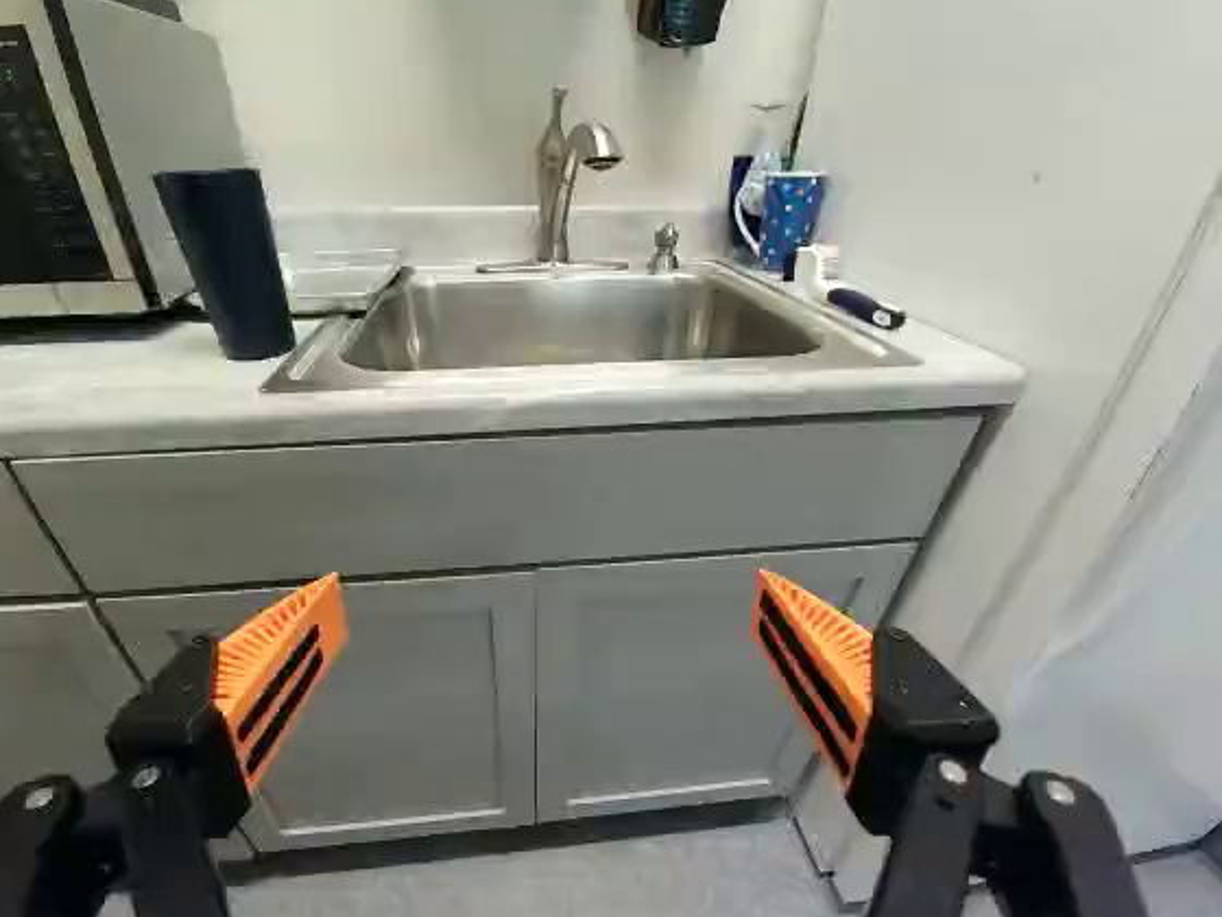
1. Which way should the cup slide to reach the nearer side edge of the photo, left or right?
left
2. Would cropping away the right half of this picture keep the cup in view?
yes
